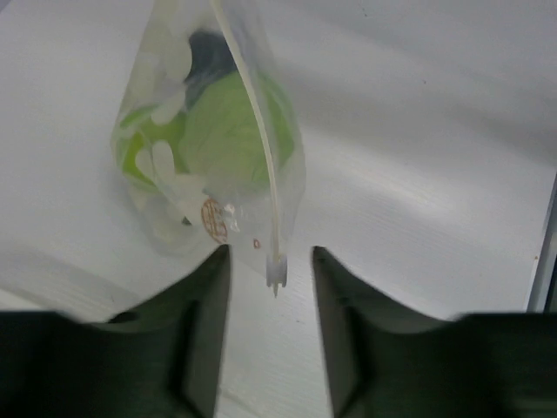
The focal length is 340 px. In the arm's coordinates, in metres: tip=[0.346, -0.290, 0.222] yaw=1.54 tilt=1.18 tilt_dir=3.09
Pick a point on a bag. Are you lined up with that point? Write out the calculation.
Bag: pixel (207, 150)
Going straight down, the gripper lands at: (265, 293)
Gap right in the picture: about -0.052 m
Gap up in the picture: about 0.103 m
Picture right, in the arm's axes = (cos(yaw), sin(yaw)) = (cos(1.54), sin(1.54)) = (0.031, 1.000)
Picture up, in the arm's axes = (-sin(yaw), cos(yaw)) = (-1.000, 0.031)
Move = gap right * picture right + gap up * picture up = -0.052 * (0.031, 1.000) + 0.103 * (-1.000, 0.031) = (-0.105, -0.049) m
New position = tip + move = (0.346, -0.290) + (-0.105, -0.049) = (0.241, -0.339) m
Length of the move = sqrt((-0.105)^2 + (-0.049)^2) = 0.116 m
Lined up (within 0.02 m)? 0.116 >= 0.02, so no
